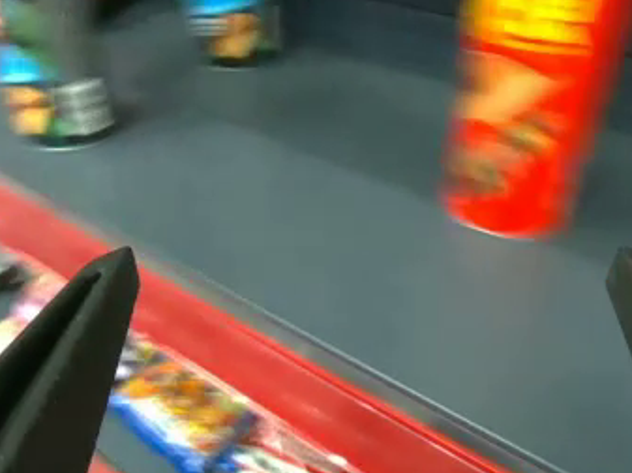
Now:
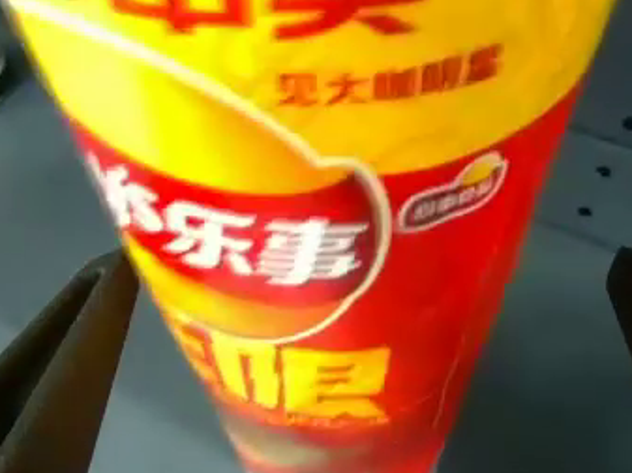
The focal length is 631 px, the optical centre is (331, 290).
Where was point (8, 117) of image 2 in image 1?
[284, 72]
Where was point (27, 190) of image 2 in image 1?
[299, 101]
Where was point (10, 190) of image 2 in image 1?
[289, 101]
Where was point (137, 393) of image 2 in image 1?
[376, 183]
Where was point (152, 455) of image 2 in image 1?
[387, 207]
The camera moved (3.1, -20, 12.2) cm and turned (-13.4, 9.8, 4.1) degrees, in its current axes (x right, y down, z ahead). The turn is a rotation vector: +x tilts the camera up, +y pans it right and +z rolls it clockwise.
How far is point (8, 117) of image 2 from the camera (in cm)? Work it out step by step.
In image 1: (284, 72)
Lens distortion: small
Without the rotation = (284, 72) rotated by (13.4, -9.8, -4.1) degrees = (136, -113)
Shift in y = -113 − 117 = -230 px
Pixels from centre = -113 − 290 = -403 px
Depth = (focal length × move down − pixels from centre × move ahead) ÷ shift = (631 × (-20) − (-403) × 12.2) ÷ (-230) = (-12620 − (-4916.6)) ÷ (-230) = -7703.4 ÷ (-230) = 33.5 cm
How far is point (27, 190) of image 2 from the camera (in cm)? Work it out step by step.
In image 1: (299, 101)
Lens distortion: small
Without the rotation = (299, 101) rotated by (13.4, -9.8, -4.1) degrees = (157, -76)
Shift in y = -76 − 190 = -266 px
Pixels from centre = -76 − 290 = -366 px
Depth = (focal length × move down − pixels from centre × move ahead) ÷ shift = (631 × (-20) − (-366) × 12.2) ÷ (-266) = (-12620 − (-4465.2)) ÷ (-266) = -8154.8 ÷ (-266) = 30.7 cm
